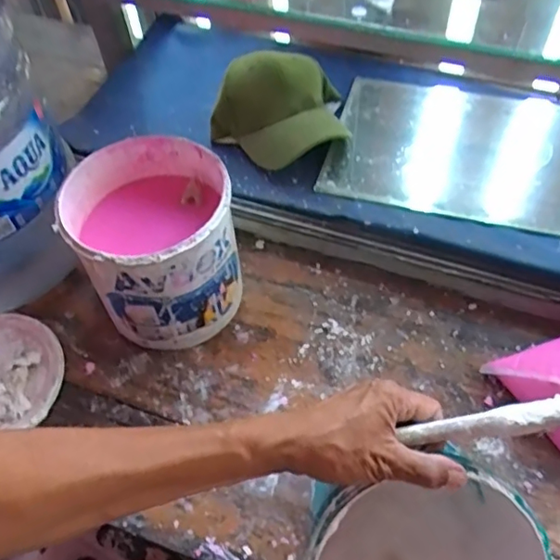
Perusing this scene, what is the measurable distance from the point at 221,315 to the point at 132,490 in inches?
14.68

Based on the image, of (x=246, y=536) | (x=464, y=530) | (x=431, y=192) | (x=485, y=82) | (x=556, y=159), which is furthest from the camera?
(x=431, y=192)

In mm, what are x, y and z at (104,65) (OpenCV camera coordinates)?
(-341, -417, 1095)

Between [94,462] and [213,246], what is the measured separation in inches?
12.21

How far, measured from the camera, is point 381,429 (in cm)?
38.2

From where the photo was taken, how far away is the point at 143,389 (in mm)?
676

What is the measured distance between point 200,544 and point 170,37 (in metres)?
0.843

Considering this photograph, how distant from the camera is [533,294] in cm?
69.8

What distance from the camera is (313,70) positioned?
2.878 ft

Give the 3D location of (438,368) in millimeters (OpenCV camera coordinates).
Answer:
(190, 107, 678)

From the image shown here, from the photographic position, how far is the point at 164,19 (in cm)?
106.0

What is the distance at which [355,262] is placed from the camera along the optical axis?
2.507ft

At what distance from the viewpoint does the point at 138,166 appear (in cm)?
67.7

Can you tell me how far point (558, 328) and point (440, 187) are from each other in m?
0.625

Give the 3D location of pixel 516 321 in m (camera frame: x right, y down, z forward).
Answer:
(0.295, 0.051, 0.700)

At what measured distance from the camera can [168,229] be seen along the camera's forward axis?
66.9 cm

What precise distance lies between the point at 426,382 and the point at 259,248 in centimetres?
29.2

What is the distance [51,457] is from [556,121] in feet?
3.523

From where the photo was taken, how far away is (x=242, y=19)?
98.7 cm

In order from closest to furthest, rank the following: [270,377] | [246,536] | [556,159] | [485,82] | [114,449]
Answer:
[114,449] → [246,536] → [270,377] → [485,82] → [556,159]

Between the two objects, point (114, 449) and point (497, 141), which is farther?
point (497, 141)

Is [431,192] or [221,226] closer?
[221,226]

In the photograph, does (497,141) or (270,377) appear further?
(497,141)
